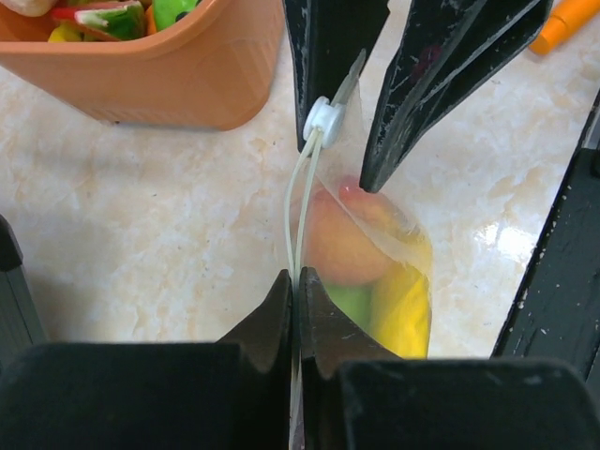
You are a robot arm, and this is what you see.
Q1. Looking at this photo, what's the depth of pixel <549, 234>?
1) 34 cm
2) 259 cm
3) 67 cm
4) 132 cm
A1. 1)

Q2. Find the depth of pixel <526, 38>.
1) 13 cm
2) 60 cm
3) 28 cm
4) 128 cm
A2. 1)

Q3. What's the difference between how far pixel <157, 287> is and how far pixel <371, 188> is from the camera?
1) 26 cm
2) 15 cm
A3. 1)

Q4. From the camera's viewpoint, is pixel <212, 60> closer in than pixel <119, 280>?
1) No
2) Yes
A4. 2)

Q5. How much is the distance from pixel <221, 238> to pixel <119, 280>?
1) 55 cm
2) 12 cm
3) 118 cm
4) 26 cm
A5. 2)

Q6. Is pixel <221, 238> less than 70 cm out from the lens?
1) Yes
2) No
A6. 1)

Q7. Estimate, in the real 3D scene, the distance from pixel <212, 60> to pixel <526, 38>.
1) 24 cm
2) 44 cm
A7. 1)

